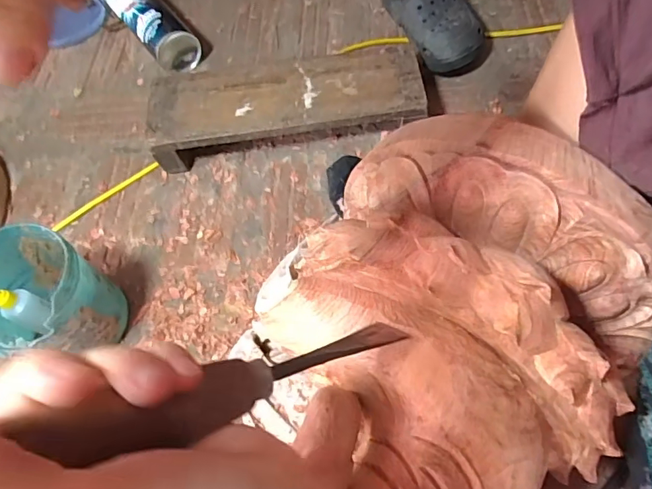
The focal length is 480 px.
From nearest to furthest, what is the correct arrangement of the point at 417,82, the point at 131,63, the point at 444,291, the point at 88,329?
the point at 444,291 < the point at 88,329 < the point at 417,82 < the point at 131,63

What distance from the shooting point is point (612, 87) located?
22.3cm

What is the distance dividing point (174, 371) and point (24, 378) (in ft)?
0.14

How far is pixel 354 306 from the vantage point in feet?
0.91

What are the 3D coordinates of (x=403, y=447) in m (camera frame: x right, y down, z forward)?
(0.038, 0.098, 0.231)

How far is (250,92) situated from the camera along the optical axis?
0.58 meters

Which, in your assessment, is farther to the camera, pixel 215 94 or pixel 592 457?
pixel 215 94

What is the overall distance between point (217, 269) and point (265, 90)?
22.1 centimetres

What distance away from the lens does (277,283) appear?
447 mm

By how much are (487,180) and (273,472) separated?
0.20 metres

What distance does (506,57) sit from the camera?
64.4 cm

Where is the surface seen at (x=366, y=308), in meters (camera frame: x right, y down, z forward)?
(0.024, 0.037, 0.272)

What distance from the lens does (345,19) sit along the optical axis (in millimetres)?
708

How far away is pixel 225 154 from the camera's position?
620mm

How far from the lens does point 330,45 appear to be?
2.253 feet

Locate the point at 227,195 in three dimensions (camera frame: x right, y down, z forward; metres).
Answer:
(-0.119, -0.059, 0.594)

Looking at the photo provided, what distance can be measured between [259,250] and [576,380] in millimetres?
384

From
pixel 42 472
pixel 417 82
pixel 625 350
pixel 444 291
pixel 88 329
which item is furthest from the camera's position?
pixel 417 82

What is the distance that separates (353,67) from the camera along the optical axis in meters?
0.59

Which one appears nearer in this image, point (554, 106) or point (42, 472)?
point (42, 472)

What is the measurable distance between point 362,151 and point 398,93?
84 mm

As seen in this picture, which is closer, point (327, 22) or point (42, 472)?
point (42, 472)

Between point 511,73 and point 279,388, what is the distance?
20.33 inches
